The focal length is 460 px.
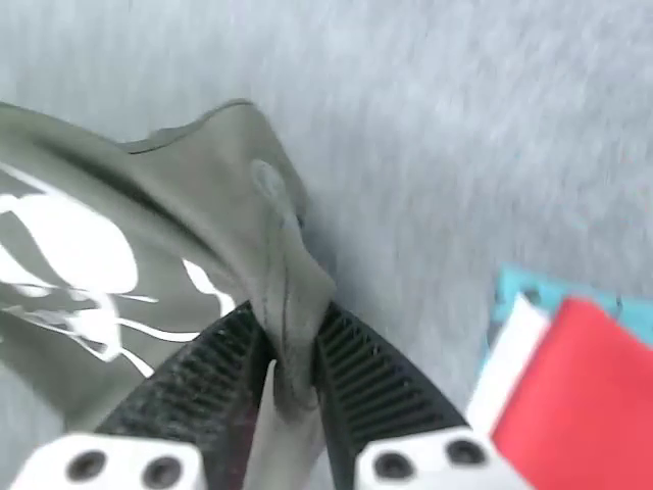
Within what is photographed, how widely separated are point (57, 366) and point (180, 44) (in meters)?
0.185

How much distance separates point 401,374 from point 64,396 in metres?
0.211

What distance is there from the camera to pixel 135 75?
0.261m

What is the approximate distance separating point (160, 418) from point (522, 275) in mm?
223

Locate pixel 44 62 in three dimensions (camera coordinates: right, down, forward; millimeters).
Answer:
(-155, -99, 260)

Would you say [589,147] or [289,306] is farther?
[589,147]

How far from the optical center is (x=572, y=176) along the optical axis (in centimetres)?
26.8

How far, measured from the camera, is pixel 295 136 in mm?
263

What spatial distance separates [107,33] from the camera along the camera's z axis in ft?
0.857

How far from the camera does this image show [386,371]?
100 mm

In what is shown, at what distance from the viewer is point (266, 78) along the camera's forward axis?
26.3 cm

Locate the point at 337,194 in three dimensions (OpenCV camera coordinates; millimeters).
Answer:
(9, -26, 263)

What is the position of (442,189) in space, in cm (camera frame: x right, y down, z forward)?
(6.9, -2.9, 26.5)

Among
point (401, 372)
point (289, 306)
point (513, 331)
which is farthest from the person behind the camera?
point (513, 331)

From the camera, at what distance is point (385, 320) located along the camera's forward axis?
10.29 inches

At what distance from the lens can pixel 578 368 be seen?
215mm

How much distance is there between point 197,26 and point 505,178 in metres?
0.195

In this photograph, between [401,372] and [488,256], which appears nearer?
[401,372]

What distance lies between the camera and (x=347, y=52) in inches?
10.45

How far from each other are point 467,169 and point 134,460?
0.236 m

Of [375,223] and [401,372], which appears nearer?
[401,372]

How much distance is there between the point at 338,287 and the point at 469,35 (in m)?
0.164

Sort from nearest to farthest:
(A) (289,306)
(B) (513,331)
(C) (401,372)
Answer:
(C) (401,372) → (A) (289,306) → (B) (513,331)
